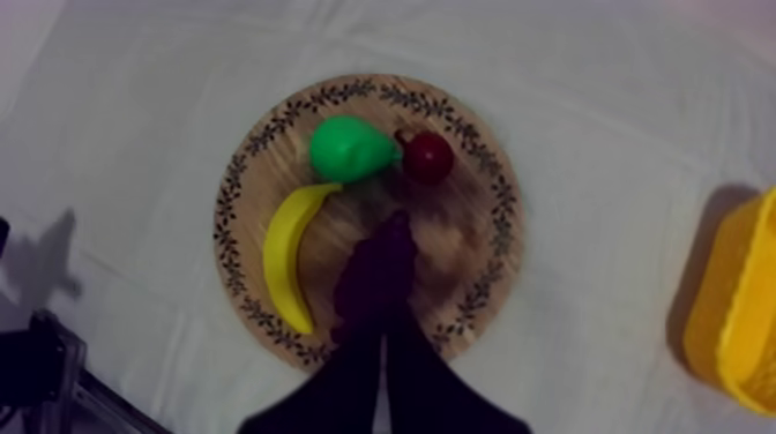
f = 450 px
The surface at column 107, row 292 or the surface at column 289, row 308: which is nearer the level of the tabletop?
The surface at column 107, row 292
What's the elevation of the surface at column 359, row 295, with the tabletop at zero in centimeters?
4.5 cm
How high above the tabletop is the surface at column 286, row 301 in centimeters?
3.3 cm
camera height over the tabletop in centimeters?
42.5 cm
